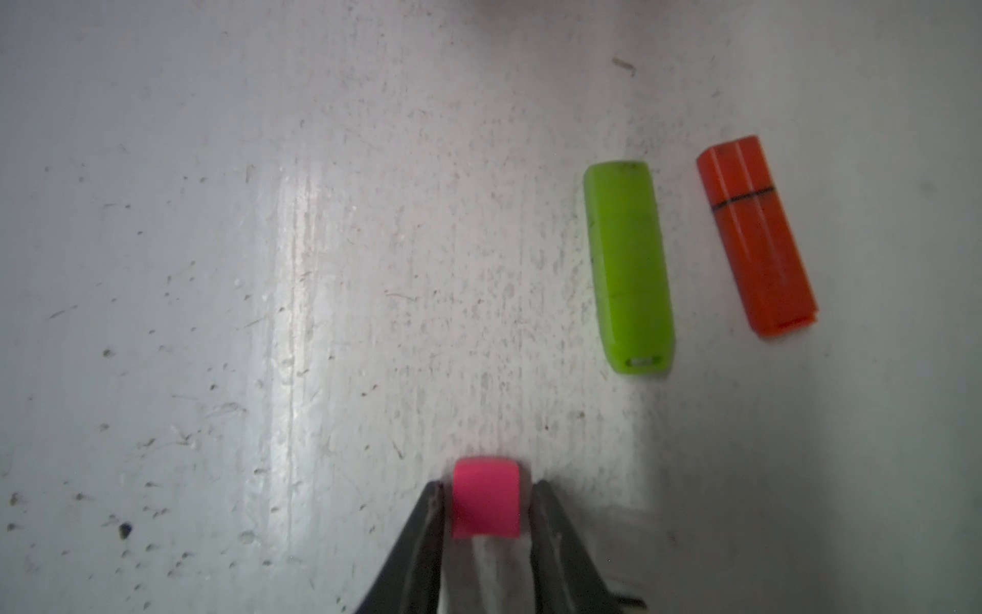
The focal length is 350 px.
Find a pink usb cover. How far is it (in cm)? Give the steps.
Position in the image: (486, 512)
Edge pixels: (451, 498), (518, 498)
Size in pixels = 518 − 451 = 67 px
True size ≈ 1.8 cm
Distance = focal length × true size / size in pixels = 350 × 1.8 / 67 = 9.4 cm
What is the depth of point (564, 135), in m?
0.107
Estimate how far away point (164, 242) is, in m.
0.102
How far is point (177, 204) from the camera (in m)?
0.103
